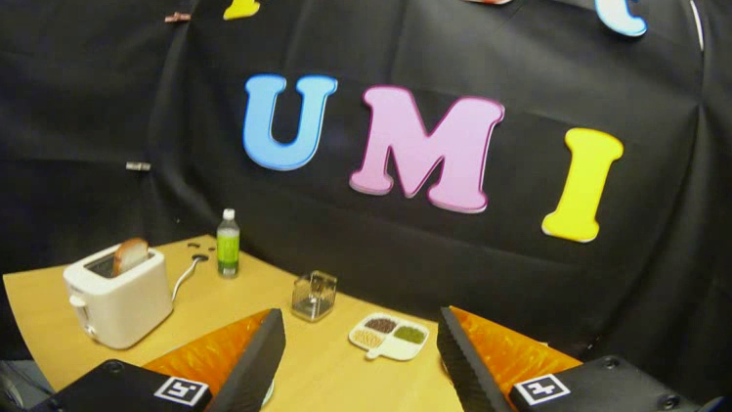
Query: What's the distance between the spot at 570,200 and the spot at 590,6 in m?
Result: 0.587
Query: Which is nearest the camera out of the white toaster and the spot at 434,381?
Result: white toaster
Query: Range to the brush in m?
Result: no brush in this image
